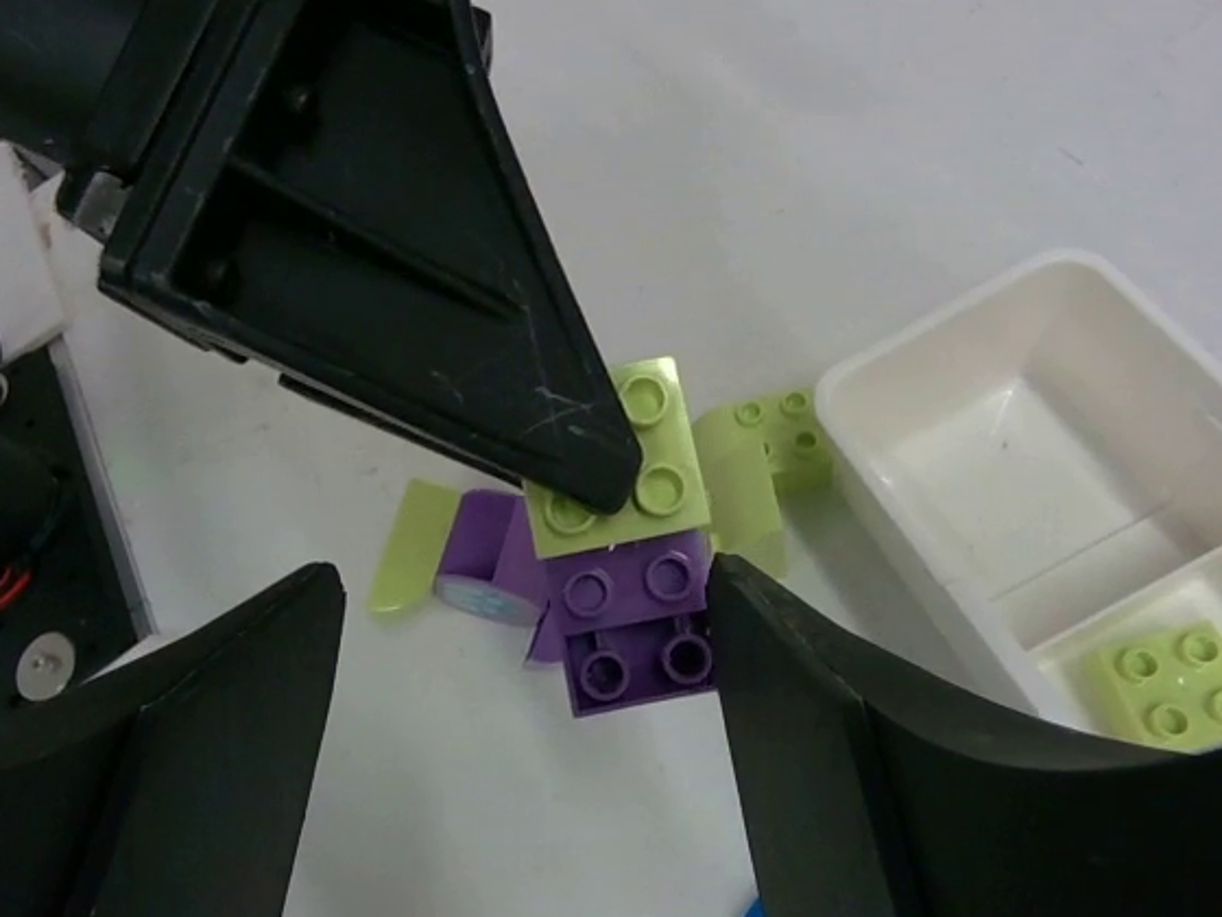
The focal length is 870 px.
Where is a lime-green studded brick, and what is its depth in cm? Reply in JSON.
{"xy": [668, 503], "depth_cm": 15.2}
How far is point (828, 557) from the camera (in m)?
0.303
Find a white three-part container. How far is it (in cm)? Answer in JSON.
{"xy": [1041, 448], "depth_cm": 29.6}
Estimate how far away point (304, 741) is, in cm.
12.7
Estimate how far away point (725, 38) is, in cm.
42.4
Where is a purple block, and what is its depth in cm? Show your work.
Position in the image: (644, 662)
Edge pixels: (632, 626), (646, 701)
Apparent size = sqrt((646 - 632)**2 + (701 - 626)**2) = 76 px
True size ~ 1.4 cm
Distance = focal length * true size / apparent size = 870 * 1.4 / 76 = 16.0 cm
